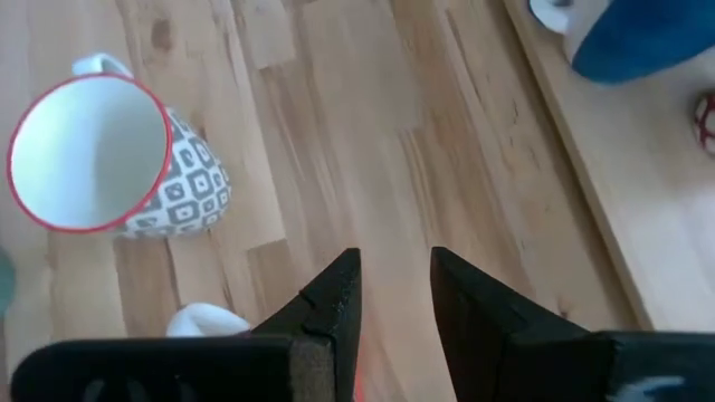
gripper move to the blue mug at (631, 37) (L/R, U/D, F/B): right 12.8 centimeters, then up 7.1 centimeters, then forward 11.0 centimeters
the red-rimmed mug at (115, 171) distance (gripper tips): 16.8 centimeters
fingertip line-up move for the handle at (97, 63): left 16.2 centimeters, then up 5.9 centimeters
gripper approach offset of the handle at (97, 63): 12.1 centimeters
